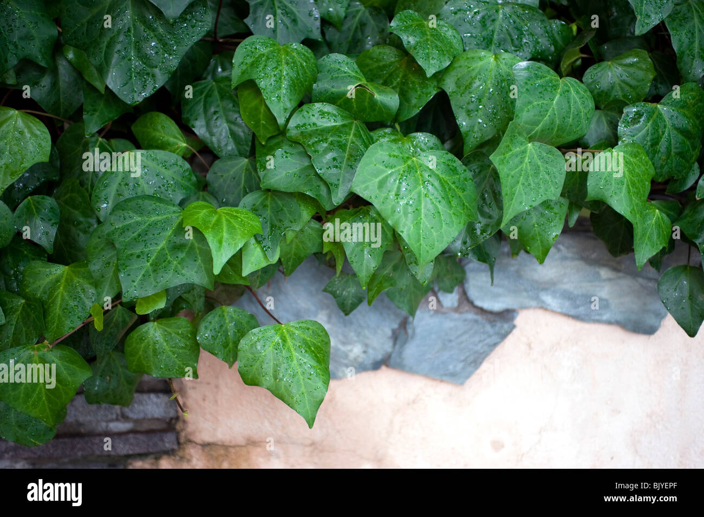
the green ivy leaf at 417,194 physical width:
10cm
